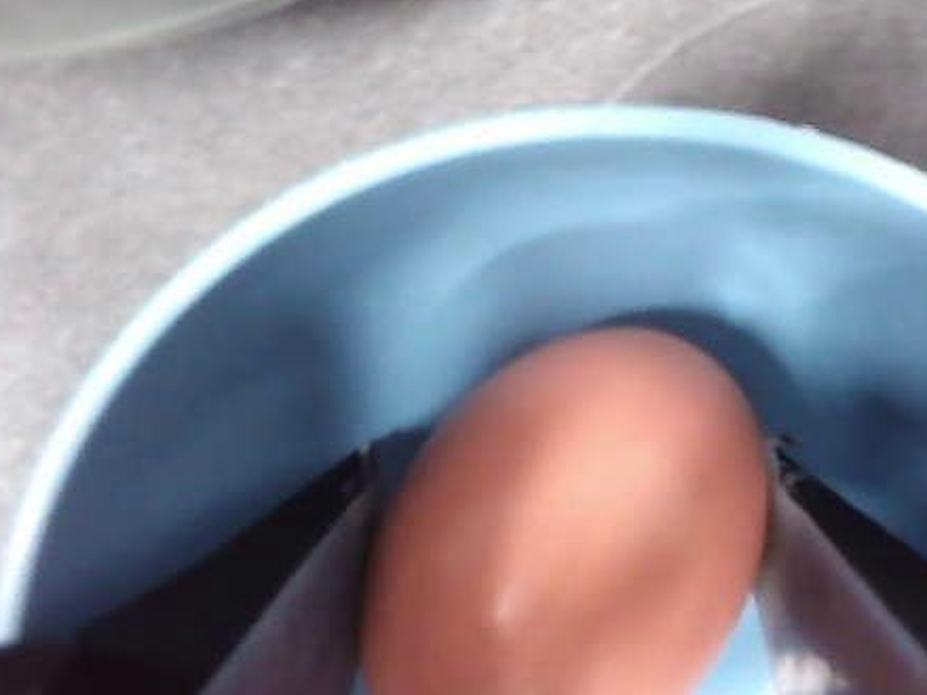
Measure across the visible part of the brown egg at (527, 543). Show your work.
Actual span ≈ 4.1 cm
Endpoints: (407, 481), (720, 644)
Apparent span = √((720 - 407)² + (644 - 481)²) = 353 px
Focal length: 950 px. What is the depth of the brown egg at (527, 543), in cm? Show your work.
Depth = focal length · actual span / apparent span = 950 · 4.1 / 353 = 11.0 cm
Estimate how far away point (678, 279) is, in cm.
12.1
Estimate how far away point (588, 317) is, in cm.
12.9
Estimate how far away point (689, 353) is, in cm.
11.9
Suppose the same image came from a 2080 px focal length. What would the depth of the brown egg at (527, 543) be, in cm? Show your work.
Depth = focal length · actual span / apparent span = 2080 · 4.1 / 353 = 24.2 cm
